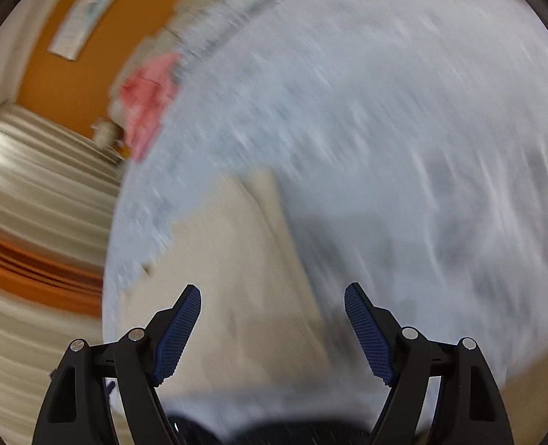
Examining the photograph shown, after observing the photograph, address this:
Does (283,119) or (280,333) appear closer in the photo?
(280,333)

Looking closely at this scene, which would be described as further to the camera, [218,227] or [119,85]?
[119,85]

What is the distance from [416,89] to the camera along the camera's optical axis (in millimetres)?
174

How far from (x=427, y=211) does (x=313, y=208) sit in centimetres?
10.4

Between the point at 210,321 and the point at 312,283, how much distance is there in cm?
14.3

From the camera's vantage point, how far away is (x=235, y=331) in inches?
8.69

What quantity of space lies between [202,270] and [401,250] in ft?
0.787

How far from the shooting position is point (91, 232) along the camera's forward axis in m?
1.407

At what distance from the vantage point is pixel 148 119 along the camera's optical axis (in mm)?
1154

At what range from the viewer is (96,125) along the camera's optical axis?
5.458ft

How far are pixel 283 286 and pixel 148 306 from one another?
1.061 feet

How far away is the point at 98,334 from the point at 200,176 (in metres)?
1.453

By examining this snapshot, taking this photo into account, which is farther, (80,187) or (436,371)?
(80,187)

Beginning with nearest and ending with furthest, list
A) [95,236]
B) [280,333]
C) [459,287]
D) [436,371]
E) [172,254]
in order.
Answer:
[436,371]
[459,287]
[280,333]
[172,254]
[95,236]

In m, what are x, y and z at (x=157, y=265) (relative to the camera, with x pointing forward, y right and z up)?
(0.401, -0.226, -0.083)

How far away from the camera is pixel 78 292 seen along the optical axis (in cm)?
106.9

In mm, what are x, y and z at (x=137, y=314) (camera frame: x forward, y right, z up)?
(407, -297, -198)

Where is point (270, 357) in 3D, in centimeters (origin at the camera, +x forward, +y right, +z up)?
(18.4, -0.3, -12.3)

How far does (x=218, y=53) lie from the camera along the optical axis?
86.3 centimetres

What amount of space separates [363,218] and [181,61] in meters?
1.502

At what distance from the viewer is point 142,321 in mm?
379

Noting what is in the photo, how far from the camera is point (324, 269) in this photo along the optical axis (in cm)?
18.4

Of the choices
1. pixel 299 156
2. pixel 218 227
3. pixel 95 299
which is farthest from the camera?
pixel 95 299
